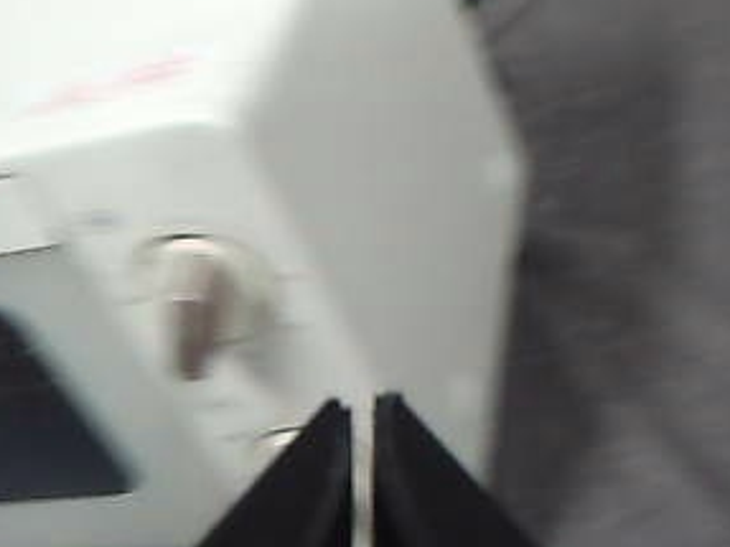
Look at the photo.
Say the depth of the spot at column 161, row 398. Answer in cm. I'd estimate 34.0 centimetres.
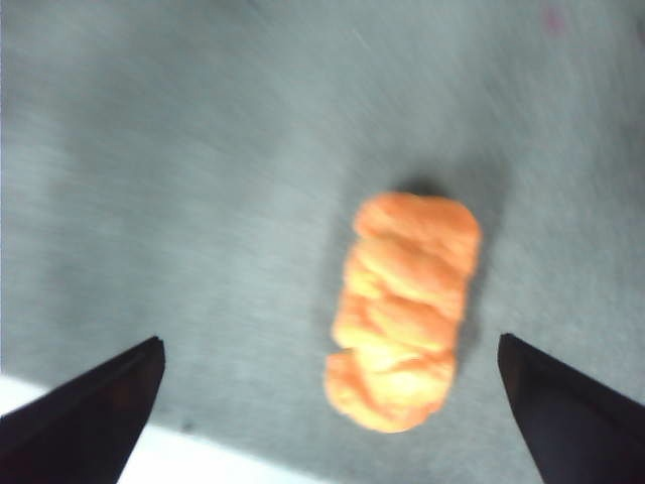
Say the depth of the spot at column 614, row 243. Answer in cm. I'd estimate 21.2 centimetres.
